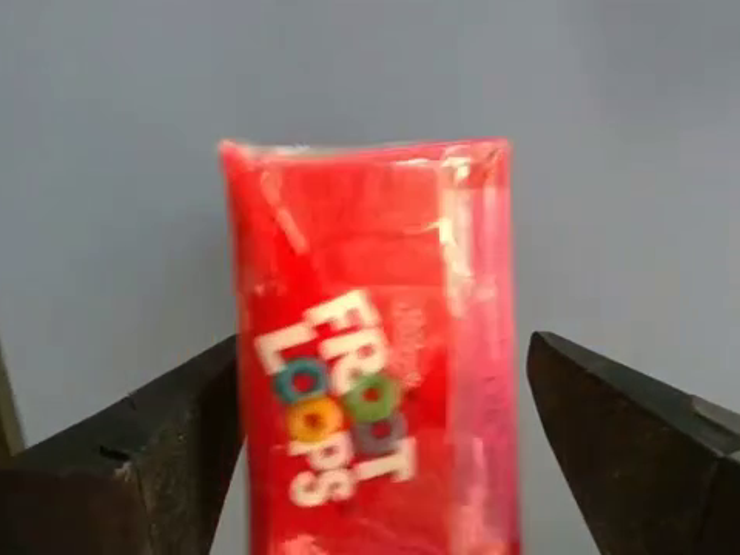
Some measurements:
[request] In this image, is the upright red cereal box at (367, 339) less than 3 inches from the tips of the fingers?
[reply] Yes.
